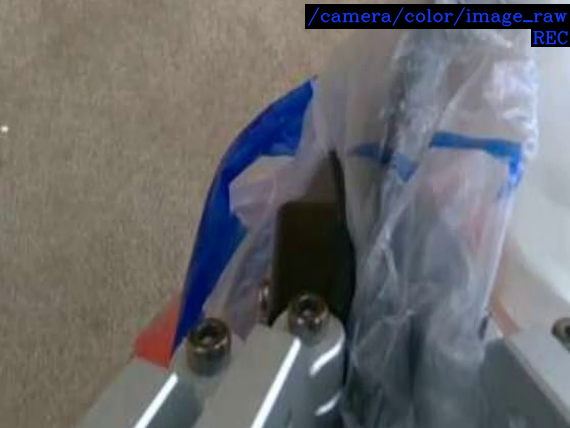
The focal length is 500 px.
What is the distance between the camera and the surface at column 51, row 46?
46.0 centimetres
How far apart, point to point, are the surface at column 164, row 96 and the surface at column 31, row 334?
20.4 centimetres
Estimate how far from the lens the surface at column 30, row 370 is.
40.7 centimetres
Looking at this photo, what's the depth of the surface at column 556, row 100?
11.4 centimetres
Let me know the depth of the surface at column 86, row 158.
45.7 centimetres
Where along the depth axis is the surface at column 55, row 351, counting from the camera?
41.8 centimetres
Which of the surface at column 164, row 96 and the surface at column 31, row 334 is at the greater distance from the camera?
the surface at column 164, row 96
